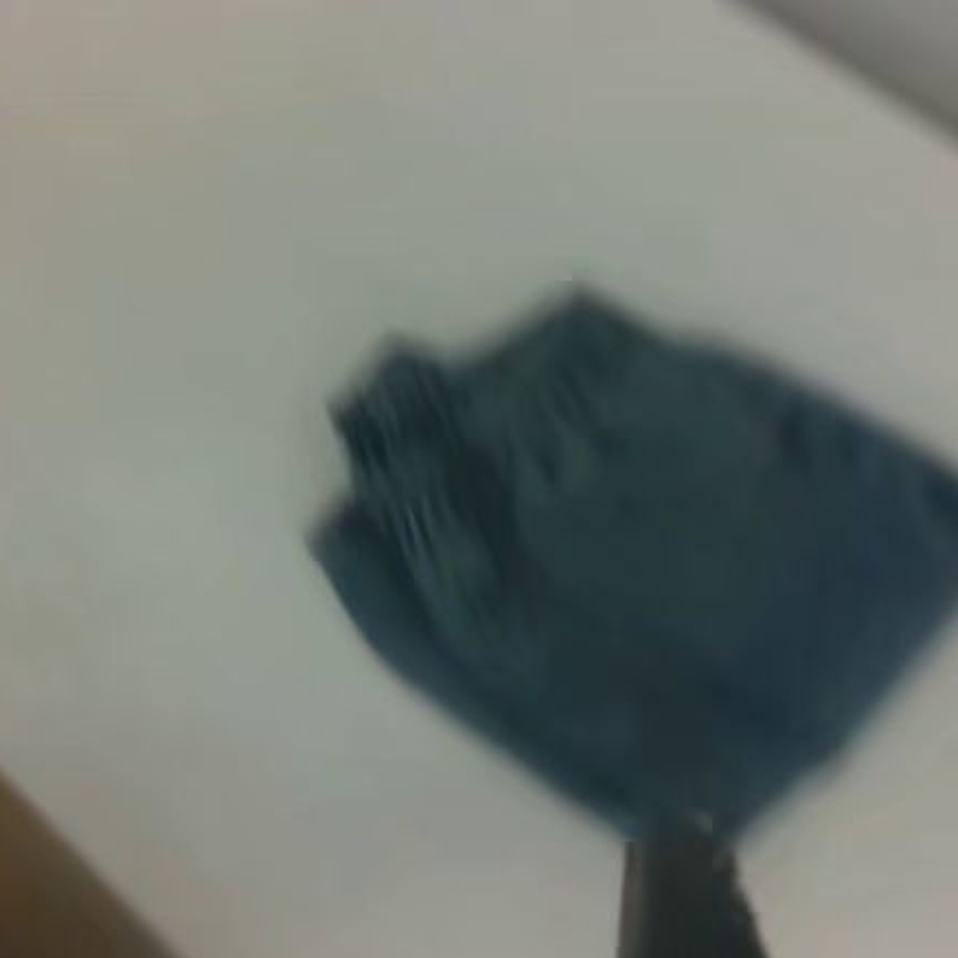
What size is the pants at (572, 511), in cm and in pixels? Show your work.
Actual size ≈ 28.4 cm
Opposite edges: (363, 380), (877, 703)
Apparent size = √((877 − 363)² + (703 − 380)²) = 607 px
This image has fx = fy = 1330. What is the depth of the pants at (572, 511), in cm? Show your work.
Distance = focal length × actual size ÷ apparent size = 1330 × 28.4 ÷ 607 = 62.2 cm
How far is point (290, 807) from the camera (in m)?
0.59
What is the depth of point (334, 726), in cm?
60.3
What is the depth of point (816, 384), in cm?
64.6
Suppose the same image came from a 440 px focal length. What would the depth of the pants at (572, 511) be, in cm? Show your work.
Distance = focal length × actual size ÷ apparent size = 440 × 28.4 ÷ 607 = 20.6 cm
